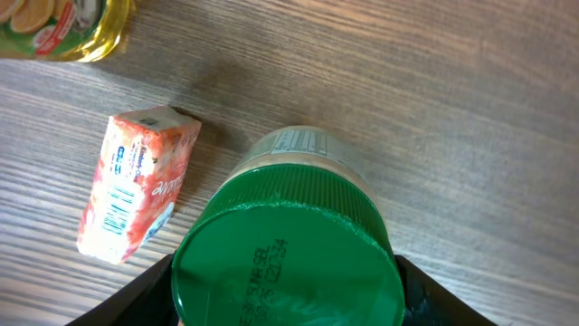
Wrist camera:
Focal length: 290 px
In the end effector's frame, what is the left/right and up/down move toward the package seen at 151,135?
0.059 m to the left, 0.029 m up
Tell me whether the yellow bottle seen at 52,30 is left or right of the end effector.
Left
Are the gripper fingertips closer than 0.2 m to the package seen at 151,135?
Yep
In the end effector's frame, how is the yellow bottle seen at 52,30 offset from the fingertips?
0.101 m to the left, 0.071 m up, 0.065 m forward
